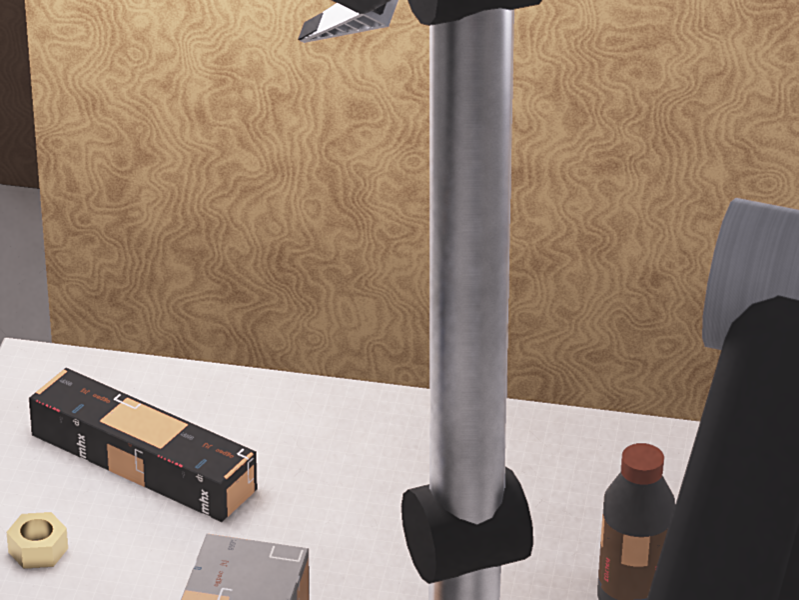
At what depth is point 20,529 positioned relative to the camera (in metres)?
2.088

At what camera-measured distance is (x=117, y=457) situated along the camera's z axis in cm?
215.6

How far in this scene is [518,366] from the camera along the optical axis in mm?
2421

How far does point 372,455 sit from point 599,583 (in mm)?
232

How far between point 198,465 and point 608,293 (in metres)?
0.424

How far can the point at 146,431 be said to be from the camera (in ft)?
7.050

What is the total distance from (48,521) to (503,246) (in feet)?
1.801

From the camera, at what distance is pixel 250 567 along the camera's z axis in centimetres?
178.3

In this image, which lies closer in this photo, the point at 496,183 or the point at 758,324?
the point at 758,324

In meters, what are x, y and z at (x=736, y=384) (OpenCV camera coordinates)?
(0.146, 0.036, 1.224)

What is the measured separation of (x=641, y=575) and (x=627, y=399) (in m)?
0.414

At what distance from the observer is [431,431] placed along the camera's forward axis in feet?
5.840

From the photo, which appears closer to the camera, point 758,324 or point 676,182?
point 758,324

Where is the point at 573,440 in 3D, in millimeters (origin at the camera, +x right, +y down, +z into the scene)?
(136, 109, 2207)

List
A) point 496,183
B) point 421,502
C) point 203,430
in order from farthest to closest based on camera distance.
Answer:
point 203,430 > point 421,502 > point 496,183

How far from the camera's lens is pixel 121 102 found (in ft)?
7.649

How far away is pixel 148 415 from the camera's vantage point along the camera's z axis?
2.164 meters
